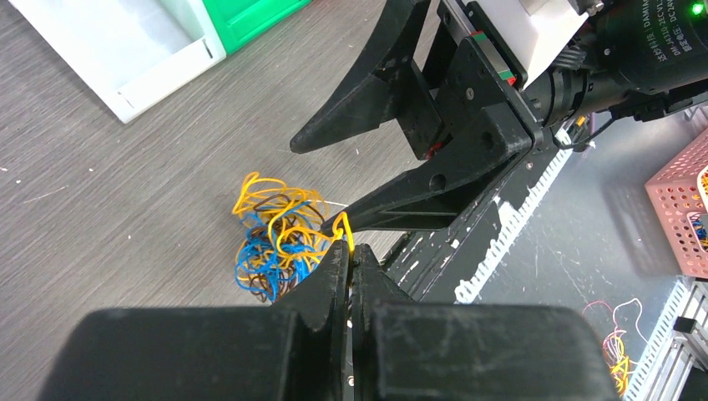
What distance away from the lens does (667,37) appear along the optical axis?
0.488ft

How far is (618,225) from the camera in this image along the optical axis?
610 mm

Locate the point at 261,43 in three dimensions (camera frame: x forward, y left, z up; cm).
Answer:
(41.1, 10.5, 18.2)

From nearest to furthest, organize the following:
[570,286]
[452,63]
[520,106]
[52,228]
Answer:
[520,106] < [452,63] < [52,228] < [570,286]

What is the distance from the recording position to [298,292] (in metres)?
0.090

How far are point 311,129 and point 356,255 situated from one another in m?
0.121

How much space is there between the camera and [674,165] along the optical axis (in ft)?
2.120

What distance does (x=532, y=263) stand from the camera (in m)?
0.533

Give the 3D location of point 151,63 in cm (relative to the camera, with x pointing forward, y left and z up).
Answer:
(36.7, 20.7, 14.2)

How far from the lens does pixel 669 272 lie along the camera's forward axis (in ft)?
2.141

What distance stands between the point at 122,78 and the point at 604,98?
1.333 ft

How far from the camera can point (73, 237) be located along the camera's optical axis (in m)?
0.334

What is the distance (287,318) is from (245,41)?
0.393m

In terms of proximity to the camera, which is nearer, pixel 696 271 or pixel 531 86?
pixel 531 86

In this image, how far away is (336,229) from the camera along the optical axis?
204mm

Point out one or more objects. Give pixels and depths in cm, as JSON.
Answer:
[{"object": "pink basket", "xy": [680, 209], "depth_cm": 60.6}]

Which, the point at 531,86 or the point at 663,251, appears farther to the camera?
the point at 663,251

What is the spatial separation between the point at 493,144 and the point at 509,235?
0.416 metres
